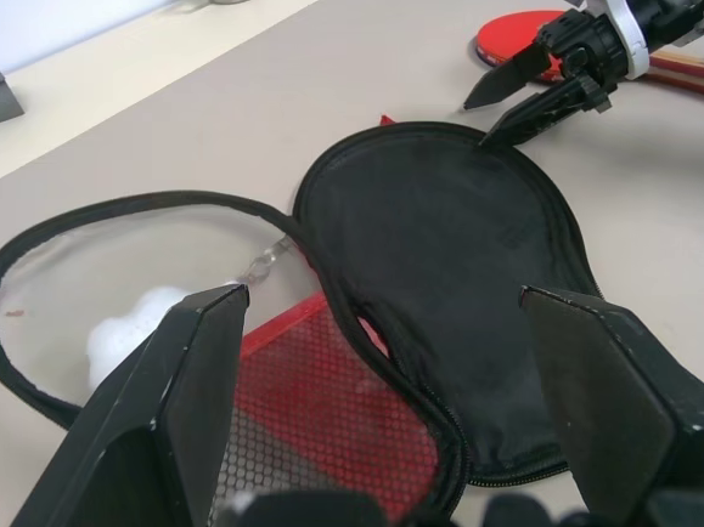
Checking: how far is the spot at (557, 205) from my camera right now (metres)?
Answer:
0.298
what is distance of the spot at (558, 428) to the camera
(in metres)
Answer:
0.086
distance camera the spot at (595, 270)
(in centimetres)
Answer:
28.1
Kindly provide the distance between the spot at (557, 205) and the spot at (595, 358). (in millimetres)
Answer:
246
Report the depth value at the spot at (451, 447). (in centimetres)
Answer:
19.5
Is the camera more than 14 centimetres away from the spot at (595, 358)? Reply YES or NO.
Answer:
NO
